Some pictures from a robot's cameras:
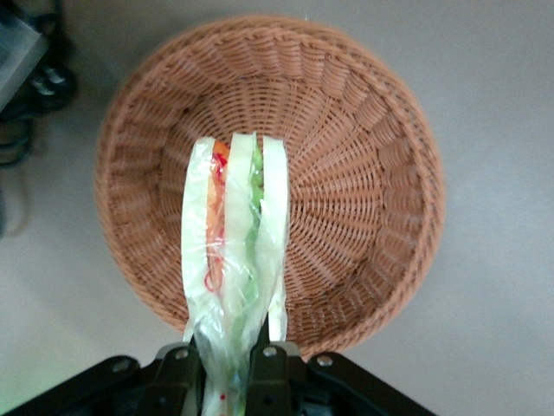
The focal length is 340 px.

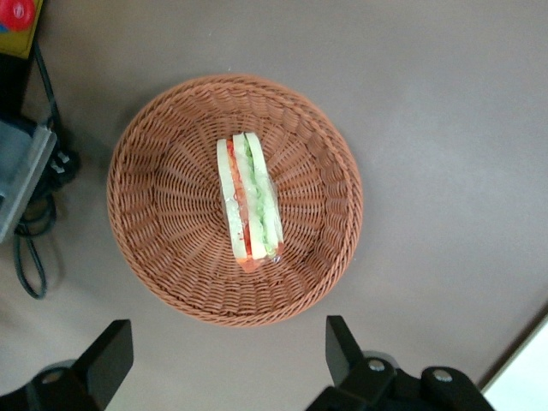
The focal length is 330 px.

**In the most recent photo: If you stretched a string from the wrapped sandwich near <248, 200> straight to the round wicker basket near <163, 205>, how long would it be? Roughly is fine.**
150 mm

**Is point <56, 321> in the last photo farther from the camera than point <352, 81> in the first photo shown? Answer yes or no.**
yes

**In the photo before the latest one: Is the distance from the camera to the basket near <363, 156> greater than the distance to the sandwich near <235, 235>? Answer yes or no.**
yes

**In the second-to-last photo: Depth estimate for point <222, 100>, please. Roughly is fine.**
295 mm

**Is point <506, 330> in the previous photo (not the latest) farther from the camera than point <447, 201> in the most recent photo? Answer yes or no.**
no

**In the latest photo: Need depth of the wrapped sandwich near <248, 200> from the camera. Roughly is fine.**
324 mm

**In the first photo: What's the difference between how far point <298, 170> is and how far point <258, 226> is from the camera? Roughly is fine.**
166 mm

